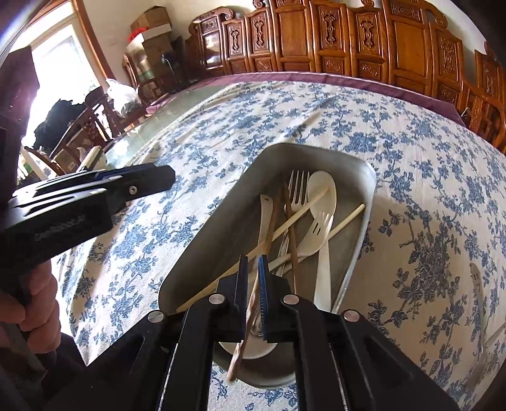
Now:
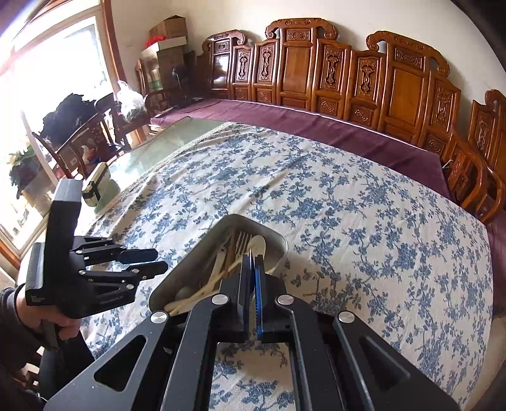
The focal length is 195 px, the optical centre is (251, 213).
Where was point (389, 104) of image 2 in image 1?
[395, 56]
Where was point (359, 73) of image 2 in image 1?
[359, 29]
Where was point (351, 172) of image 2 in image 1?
[388, 109]
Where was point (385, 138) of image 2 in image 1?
[400, 90]
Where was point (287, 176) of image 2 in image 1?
[323, 115]
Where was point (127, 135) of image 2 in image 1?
[125, 129]
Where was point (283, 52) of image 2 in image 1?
[276, 18]
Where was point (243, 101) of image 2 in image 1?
[242, 74]
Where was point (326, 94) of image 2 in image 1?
[329, 53]
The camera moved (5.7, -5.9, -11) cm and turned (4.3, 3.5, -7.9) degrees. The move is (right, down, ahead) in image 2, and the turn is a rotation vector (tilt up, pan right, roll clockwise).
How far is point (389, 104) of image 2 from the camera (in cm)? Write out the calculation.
Same point in image 1: (395, 56)
Lens distortion: too large to triangulate
Depth by eye ~ 75.2 cm
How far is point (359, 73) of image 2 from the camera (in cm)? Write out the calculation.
Same point in image 1: (359, 29)
Lens distortion: too large to triangulate
Depth by eye ~ 77.1 cm
